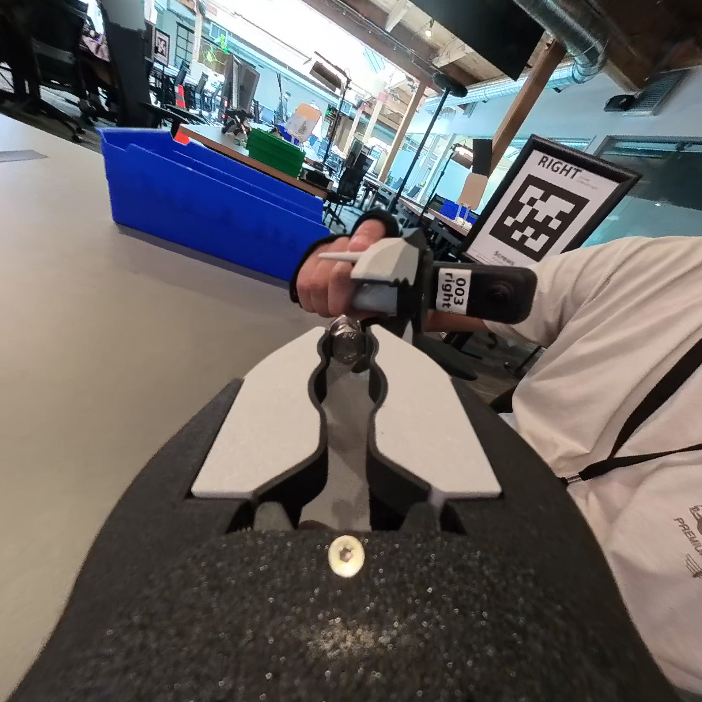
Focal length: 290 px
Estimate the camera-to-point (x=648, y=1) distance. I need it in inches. Point (x=648, y=1) appears at a camera distance of 108.3 in.
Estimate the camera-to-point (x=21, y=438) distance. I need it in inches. Point (x=21, y=438) appears at a camera distance of 6.4 in.
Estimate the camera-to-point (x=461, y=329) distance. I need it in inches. Point (x=461, y=329) appears at a camera distance of 18.2 in.
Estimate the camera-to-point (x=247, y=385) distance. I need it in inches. Point (x=247, y=385) appears at a camera distance of 3.6 in.
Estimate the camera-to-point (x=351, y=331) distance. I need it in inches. Point (x=351, y=331) appears at a camera distance of 5.1 in.
